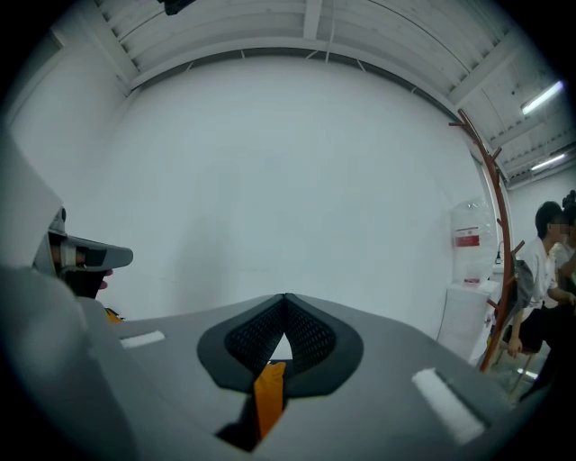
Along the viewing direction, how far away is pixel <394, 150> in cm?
57.5 centimetres.
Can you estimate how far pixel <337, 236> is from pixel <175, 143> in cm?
92.3 centimetres.
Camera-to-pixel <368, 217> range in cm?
51.2 centimetres.
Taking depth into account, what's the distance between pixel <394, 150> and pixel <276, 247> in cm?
80.2 centimetres.
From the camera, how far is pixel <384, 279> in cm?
47.9 centimetres.
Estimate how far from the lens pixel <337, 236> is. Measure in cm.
49.6 centimetres.
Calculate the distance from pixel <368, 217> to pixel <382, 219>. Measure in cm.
7.6 centimetres.
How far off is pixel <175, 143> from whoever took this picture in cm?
53.0 centimetres.
